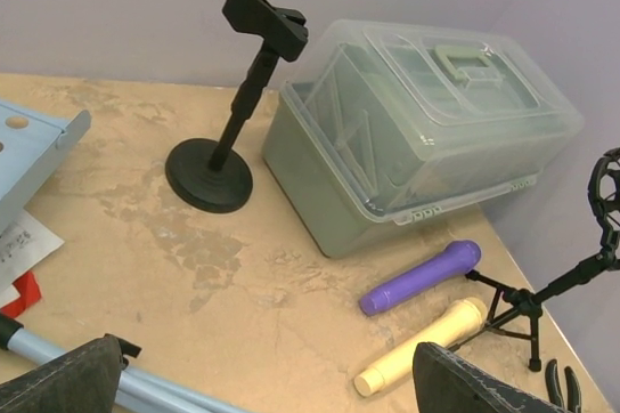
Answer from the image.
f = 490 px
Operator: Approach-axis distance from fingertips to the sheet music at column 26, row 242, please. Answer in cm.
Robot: ~23.9 cm
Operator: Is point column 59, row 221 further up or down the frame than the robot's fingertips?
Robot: up
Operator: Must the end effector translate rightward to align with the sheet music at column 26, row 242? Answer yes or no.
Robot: no
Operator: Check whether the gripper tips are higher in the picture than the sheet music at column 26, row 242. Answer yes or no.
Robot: no
